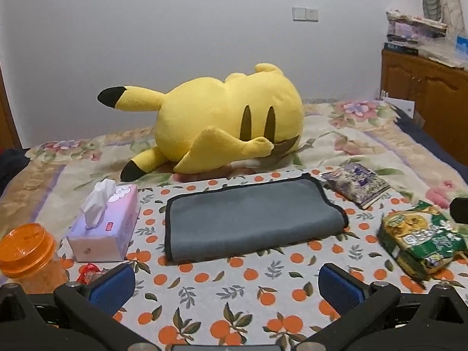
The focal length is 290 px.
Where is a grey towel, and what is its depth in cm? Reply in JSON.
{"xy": [233, 221], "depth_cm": 48.5}
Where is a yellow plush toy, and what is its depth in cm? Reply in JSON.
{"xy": [250, 124], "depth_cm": 67.9}
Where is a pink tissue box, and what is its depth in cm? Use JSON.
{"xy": [105, 243], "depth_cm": 41.1}
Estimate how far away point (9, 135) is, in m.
1.430
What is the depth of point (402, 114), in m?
0.970
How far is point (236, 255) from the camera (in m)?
0.436
